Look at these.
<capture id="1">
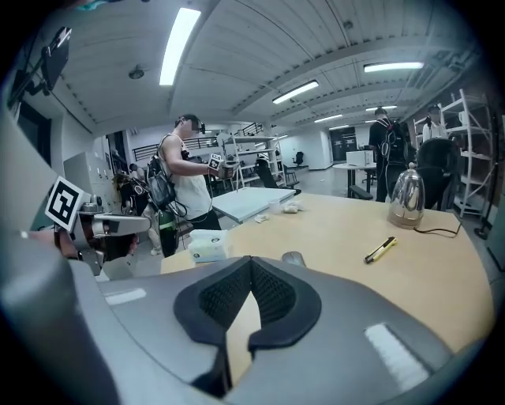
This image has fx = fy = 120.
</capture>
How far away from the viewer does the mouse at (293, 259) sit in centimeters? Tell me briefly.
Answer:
Roughly 31.2 centimetres.
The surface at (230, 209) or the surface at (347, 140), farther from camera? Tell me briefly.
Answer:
I'd go with the surface at (347, 140).
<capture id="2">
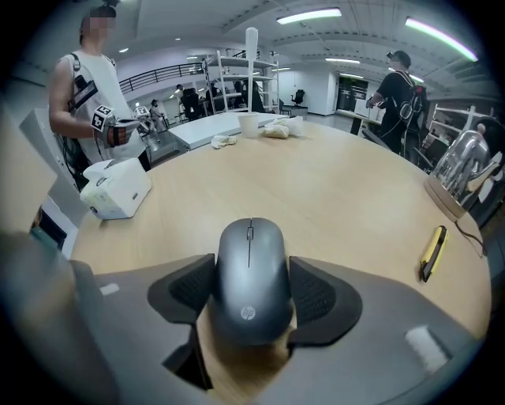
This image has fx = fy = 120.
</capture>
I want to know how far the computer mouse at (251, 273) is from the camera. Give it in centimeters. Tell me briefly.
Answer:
I'd estimate 8.0 centimetres.
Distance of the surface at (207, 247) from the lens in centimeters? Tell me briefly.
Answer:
I'd estimate 12.1 centimetres.
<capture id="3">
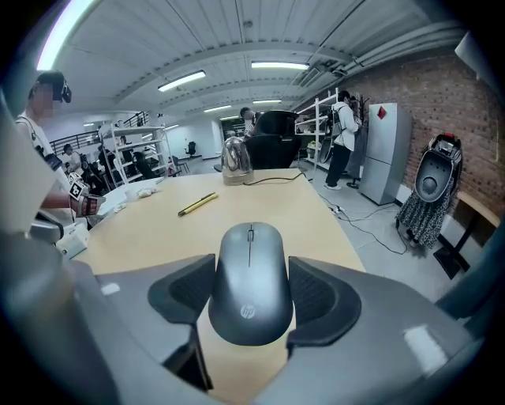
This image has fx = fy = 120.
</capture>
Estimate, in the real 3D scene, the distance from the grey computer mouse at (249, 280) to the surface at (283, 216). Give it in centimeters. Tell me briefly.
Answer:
That's roughly 24.3 centimetres.
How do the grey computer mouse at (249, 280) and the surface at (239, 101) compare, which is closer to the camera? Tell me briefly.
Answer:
The grey computer mouse at (249, 280) is nearer the lens.
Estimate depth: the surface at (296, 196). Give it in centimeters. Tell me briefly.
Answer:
Roughly 40.2 centimetres from the viewpoint.
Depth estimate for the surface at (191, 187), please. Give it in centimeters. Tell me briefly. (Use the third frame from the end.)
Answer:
Roughly 80.7 centimetres from the viewpoint.
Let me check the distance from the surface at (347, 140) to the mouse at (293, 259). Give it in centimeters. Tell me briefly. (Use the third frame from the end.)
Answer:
Approximately 664.8 centimetres.
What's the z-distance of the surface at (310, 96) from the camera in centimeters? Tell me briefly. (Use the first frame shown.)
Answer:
The surface at (310, 96) sits about 275.0 centimetres away.
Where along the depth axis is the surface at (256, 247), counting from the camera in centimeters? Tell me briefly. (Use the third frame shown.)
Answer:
It's 9.7 centimetres away.
